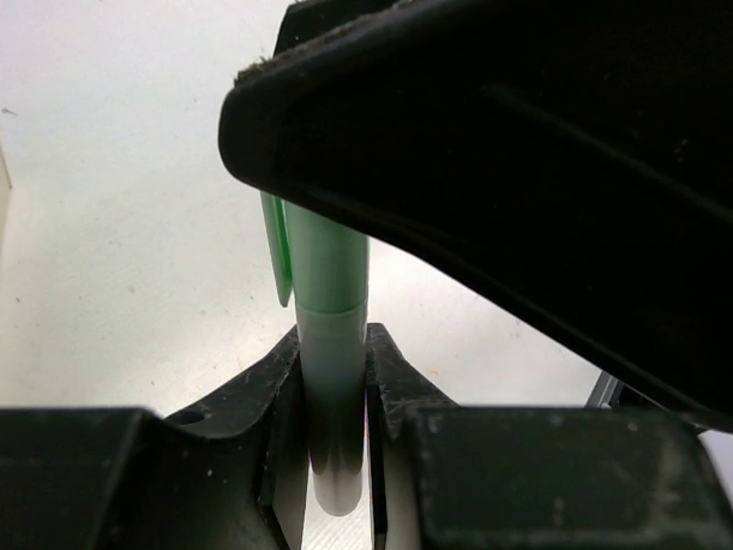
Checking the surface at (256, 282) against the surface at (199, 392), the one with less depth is the surface at (199, 392).
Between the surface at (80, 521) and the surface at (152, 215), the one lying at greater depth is the surface at (152, 215).
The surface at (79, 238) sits 34.4 cm from the camera.
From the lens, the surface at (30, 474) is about 3.1 cm away.
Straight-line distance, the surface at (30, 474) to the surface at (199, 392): 32.1 cm.
